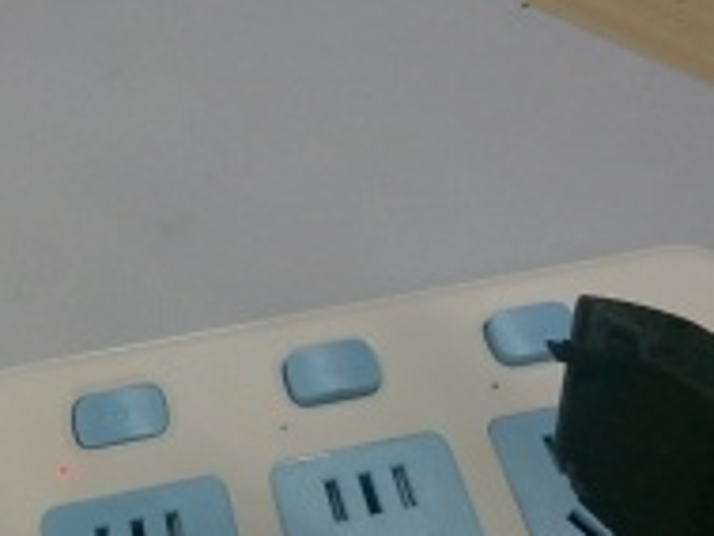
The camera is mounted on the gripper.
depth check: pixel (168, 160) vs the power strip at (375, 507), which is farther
pixel (168, 160)

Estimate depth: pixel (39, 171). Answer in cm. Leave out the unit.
22.2

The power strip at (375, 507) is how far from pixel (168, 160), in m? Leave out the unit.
0.124

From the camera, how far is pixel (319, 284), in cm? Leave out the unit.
21.2

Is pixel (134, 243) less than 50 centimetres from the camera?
Yep

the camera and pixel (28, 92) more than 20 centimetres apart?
Yep

